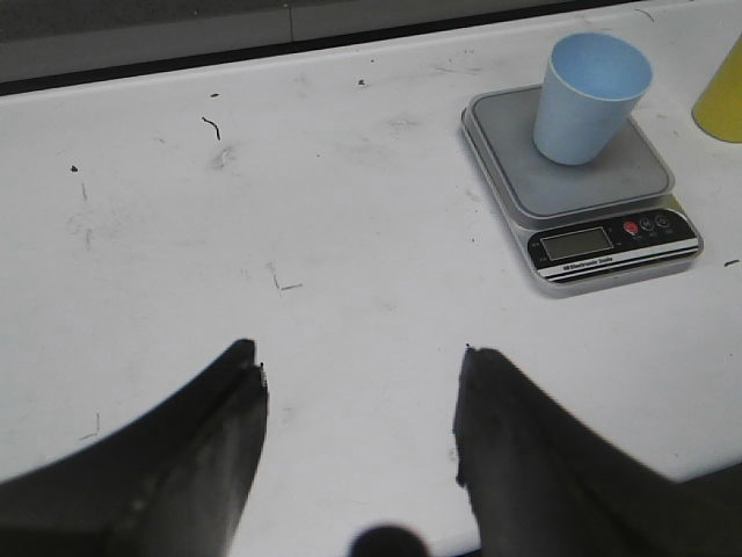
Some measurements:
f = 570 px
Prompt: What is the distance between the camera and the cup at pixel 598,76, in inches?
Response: 17.8 in

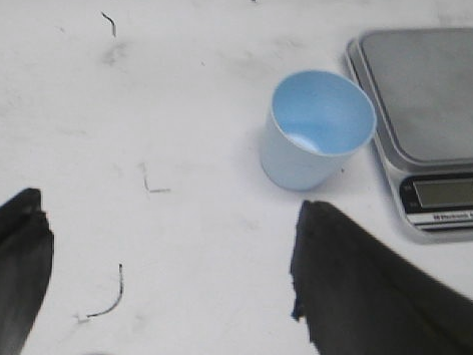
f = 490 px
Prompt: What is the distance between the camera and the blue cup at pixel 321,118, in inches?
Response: 16.1 in

